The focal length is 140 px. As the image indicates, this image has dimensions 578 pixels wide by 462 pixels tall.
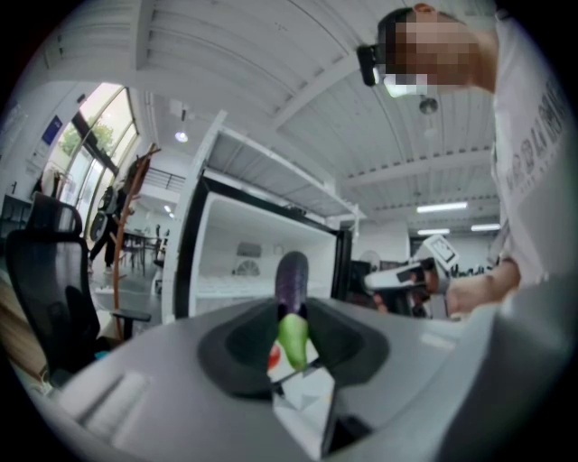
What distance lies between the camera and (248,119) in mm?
1429

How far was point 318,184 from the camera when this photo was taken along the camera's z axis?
4.273ft

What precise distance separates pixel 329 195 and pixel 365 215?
10.544ft

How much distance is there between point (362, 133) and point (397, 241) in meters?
4.246

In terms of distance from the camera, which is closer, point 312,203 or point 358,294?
point 358,294

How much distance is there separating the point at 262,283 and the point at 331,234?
0.833 ft

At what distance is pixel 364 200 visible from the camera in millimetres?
3482

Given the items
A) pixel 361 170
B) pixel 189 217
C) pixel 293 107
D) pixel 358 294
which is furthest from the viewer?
pixel 361 170

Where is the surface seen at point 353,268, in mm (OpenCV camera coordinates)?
(327, 194, 654)

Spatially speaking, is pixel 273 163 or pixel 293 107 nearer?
pixel 273 163

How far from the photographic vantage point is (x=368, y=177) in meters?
2.387

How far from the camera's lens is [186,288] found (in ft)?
0.531

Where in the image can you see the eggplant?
[292,278]

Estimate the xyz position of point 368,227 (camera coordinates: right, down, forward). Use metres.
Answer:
(3.055, -0.122, 4.874)

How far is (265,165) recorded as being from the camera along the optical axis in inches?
42.91

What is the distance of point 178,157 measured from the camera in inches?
145.96

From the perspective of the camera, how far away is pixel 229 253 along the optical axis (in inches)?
15.96

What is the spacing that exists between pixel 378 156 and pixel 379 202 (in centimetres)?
199.1
